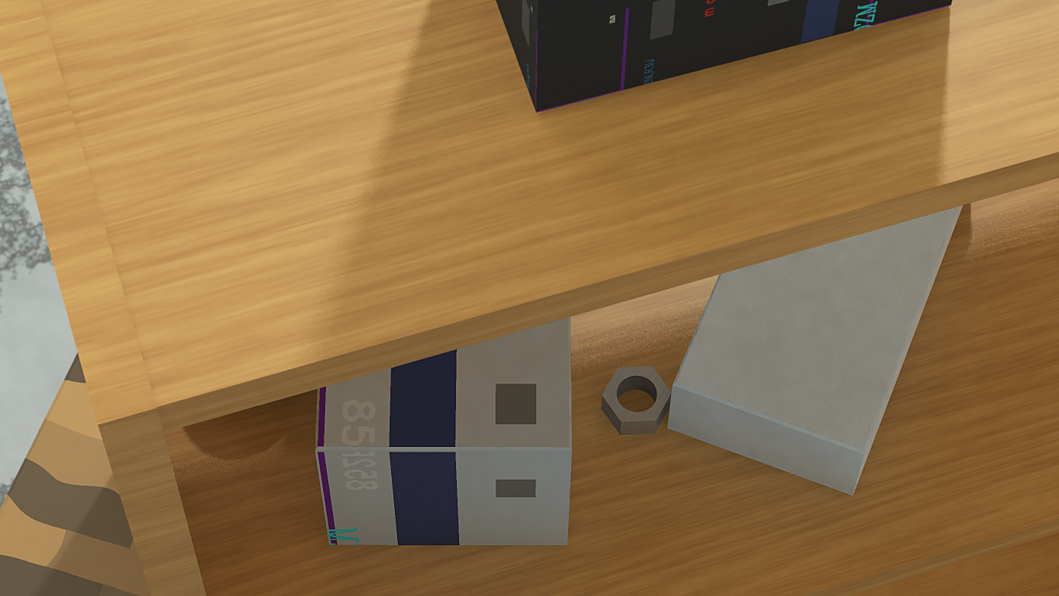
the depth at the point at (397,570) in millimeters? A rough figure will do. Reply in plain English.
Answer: That's 860 mm.
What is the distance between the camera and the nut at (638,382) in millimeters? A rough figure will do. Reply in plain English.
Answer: 885 mm from the camera.
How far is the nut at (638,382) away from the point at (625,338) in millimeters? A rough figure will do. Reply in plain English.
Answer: It's about 20 mm.
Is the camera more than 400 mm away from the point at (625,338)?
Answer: Yes
